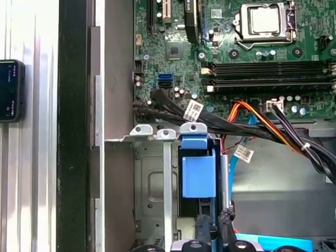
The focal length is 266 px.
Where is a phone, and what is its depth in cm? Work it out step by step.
Location: (1, 90)
Edges: (3, 60), (3, 122)
Span in the image = 122 - 60 = 62 px
True span ≈ 8.0 cm
Depth = focal length * true span / span in the image = 266 * 8.0 / 62 = 34.3 cm
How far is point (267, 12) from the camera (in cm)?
31.6
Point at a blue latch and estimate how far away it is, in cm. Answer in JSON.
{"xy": [198, 172], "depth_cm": 17.1}
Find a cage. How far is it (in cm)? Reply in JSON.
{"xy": [153, 187], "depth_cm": 32.7}
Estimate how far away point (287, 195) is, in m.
0.324
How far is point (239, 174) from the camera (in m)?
0.326
